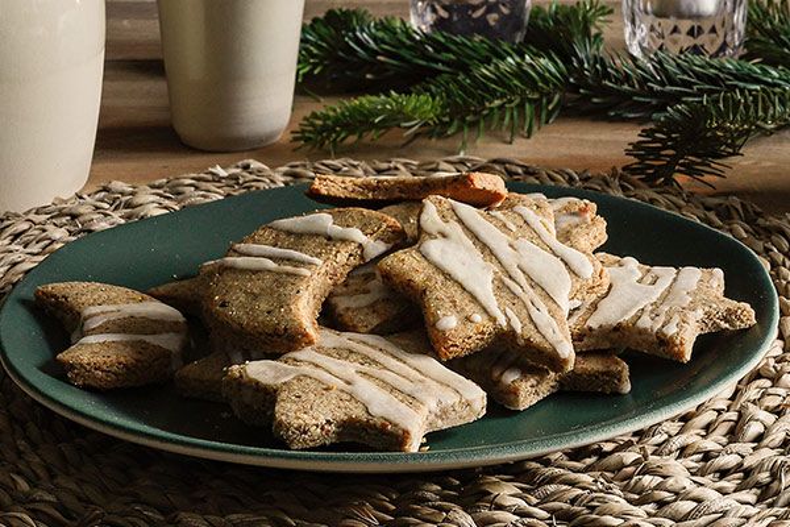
Operator: What's the distance to the star-shaped cookie @ <354, 393> from the camera position, in metres?
Robot: 0.559 m
Operator: So how long's the star-shaped cookie @ <354, 393>, in metres?
Robot: 0.069 m
Operator: What's the end-to-end length of the stack of cookies, in metres?
Robot: 0.194 m
Operator: how far between the stack of cookies @ <395, 315> and the star-shaped cookie @ <354, 393>
(in metres)
Robot: 0.046 m
